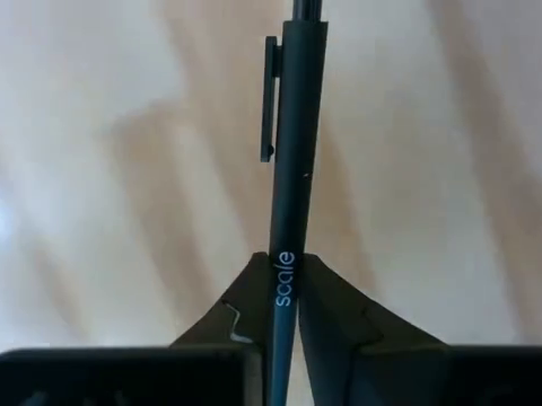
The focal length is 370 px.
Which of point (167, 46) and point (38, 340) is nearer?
point (167, 46)

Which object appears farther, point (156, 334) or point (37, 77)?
point (156, 334)

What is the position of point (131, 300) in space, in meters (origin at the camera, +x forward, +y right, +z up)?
(0.161, -0.063, -0.044)

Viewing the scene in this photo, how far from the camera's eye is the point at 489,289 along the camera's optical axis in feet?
0.462

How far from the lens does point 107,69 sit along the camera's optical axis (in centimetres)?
13.8

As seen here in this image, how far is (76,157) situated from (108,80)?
0.035 m

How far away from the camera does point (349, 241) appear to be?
14.3 cm

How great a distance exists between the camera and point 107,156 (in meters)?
0.146

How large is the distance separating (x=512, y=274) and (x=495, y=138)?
0.051 metres

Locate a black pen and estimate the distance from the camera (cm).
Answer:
[288,135], 8.5 cm

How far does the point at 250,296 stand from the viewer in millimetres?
76

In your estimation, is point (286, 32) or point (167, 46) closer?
point (286, 32)

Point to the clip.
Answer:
(269, 102)

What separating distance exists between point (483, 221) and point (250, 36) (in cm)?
10.7

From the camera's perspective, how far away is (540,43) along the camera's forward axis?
120mm

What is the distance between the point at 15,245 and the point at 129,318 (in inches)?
2.48

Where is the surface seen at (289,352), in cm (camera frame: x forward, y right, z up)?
(9.9, 0.5, -4.1)

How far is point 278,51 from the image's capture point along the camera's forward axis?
0.272ft

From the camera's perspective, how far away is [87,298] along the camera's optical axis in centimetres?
16.3
